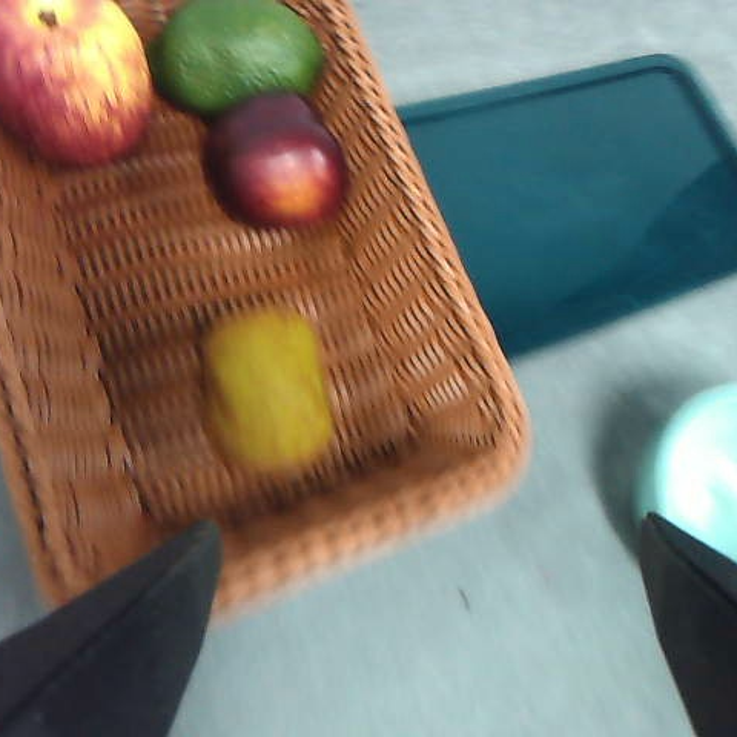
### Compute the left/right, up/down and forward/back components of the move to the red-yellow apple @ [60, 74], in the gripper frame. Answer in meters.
left 0.152 meters, up 0.084 meters, forward 0.204 meters

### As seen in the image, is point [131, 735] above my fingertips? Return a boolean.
false

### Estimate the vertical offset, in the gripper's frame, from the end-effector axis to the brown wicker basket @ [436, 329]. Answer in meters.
down 0.025 meters

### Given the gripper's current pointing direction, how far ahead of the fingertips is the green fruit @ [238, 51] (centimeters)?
~25.3 centimeters

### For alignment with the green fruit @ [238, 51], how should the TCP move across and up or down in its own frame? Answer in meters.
left 0.091 meters, up 0.096 meters

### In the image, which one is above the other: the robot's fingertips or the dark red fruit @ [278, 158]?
the dark red fruit @ [278, 158]

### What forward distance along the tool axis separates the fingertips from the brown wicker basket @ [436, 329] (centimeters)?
~20.6 centimeters

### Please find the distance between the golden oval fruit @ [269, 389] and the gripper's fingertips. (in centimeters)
~17.7 centimeters

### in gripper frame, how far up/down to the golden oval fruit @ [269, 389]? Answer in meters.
down 0.037 meters

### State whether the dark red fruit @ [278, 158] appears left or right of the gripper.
left

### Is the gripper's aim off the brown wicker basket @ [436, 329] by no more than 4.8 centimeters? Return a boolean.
true

